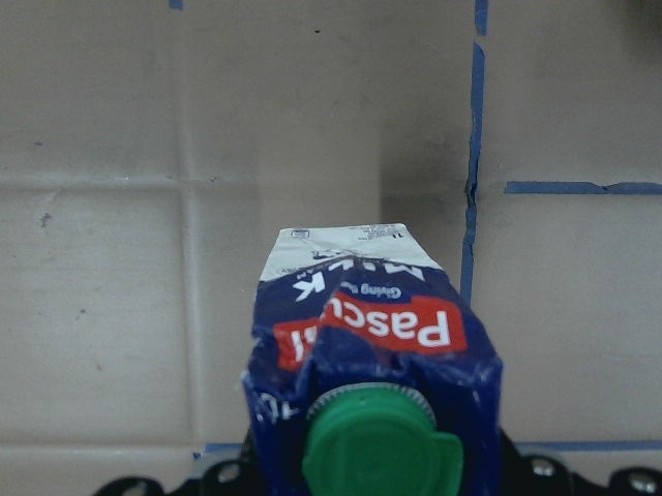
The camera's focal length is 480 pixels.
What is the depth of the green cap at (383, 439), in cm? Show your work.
Actual size ≈ 3.5 cm
Opposite edges: (306, 439), (458, 439)
Size in the image = 458 − 306 = 152 px
Distance = focal length × actual size ÷ size in the image = 480 × 3.5 ÷ 152 = 11.1 cm
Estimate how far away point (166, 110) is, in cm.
38.0
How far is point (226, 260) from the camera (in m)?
0.404
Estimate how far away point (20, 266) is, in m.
0.401
